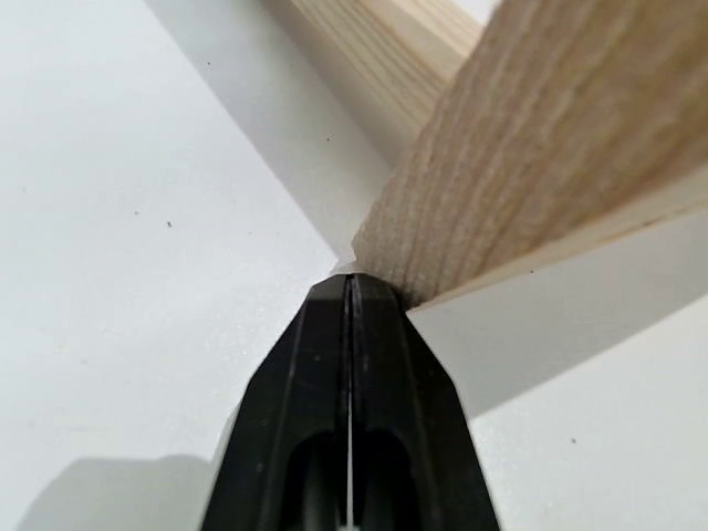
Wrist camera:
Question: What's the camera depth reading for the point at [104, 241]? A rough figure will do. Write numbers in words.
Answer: nine centimetres

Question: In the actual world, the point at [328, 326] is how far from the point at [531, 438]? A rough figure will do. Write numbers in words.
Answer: six centimetres

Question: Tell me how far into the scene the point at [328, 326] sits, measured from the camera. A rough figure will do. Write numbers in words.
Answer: seven centimetres

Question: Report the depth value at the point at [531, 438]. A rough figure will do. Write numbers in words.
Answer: nine centimetres

